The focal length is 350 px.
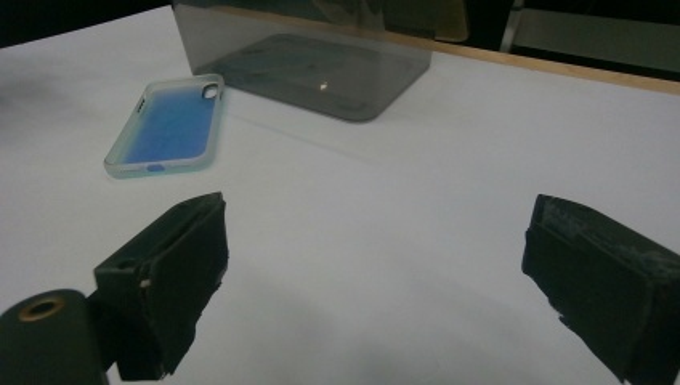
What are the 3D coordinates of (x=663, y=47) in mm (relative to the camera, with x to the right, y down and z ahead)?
(1234, -552, 1325)

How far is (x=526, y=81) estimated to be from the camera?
0.361m

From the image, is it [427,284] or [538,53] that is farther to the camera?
[538,53]

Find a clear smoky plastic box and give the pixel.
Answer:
(321,55)

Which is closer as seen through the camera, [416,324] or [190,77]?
[416,324]

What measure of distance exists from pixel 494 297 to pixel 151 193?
220 mm

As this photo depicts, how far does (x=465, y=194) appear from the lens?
0.229m

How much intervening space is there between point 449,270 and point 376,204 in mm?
62

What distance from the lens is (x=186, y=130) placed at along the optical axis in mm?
291

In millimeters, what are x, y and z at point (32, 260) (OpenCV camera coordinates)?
(-172, 39, 194)

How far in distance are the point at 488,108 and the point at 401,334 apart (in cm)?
23.6

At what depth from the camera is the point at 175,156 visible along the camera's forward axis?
0.867ft

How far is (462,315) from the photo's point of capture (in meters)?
0.166

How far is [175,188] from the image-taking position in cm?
23.8

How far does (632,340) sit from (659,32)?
1.810 meters

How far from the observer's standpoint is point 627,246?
63 millimetres

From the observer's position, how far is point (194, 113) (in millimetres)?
314

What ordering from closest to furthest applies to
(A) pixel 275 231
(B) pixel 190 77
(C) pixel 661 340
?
(C) pixel 661 340 < (A) pixel 275 231 < (B) pixel 190 77
